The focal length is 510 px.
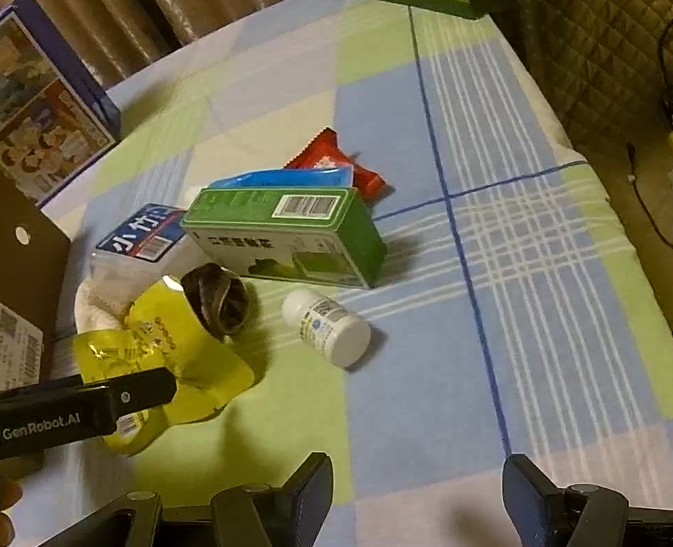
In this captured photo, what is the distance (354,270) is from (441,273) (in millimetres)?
49

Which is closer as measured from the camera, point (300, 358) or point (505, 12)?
point (300, 358)

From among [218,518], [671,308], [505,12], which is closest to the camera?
[218,518]

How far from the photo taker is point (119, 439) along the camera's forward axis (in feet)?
0.975

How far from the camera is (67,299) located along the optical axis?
1.441 ft

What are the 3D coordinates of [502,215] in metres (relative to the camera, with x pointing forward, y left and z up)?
(0.296, -0.097, 0.036)

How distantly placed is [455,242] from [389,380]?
0.091 metres

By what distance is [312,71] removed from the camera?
1.598 feet

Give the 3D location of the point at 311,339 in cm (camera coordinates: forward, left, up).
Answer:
(27.1, 1.3, -3.4)

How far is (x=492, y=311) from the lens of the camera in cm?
26.2

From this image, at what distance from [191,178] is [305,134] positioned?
113 mm

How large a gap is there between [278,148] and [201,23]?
134.9 centimetres

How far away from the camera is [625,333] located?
0.732 ft

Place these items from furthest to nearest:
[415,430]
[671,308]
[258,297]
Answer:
[671,308], [258,297], [415,430]

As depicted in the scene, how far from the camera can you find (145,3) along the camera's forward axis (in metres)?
1.451

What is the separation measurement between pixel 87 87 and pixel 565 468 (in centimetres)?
62.3

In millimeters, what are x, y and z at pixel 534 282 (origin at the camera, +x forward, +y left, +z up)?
(262, -105, -3)

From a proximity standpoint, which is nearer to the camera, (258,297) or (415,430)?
(415,430)

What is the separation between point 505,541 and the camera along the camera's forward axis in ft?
0.627

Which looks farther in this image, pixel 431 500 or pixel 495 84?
pixel 495 84

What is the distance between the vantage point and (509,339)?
9.78 inches

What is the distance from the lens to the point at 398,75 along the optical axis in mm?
426

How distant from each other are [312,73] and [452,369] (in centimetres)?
34.6
